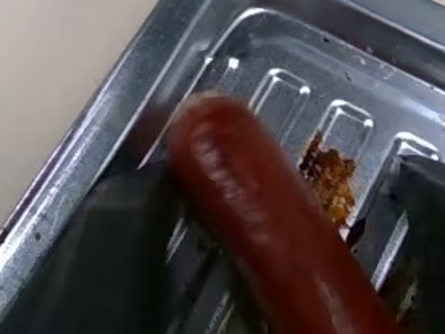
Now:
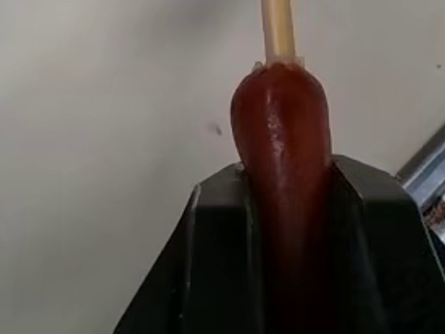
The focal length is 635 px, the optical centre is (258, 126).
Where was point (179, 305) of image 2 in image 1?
on the gripper
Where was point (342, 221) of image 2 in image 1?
on the gripper
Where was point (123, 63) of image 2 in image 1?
out of view
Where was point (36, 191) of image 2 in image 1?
out of view
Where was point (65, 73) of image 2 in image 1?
out of view
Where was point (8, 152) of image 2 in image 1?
out of view
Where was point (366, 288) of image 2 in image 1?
on the gripper
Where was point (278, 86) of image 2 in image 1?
moved
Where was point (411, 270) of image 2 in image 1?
on the gripper
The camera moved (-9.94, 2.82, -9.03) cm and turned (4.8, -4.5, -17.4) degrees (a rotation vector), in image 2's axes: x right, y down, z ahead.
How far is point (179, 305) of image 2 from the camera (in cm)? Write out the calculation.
In image 1: it moves with the camera, so can't triangulate
Depth: about 6.5 cm
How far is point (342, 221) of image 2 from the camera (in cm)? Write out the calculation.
In image 1: it moves with the camera, so can't triangulate
Depth: about 8.0 cm
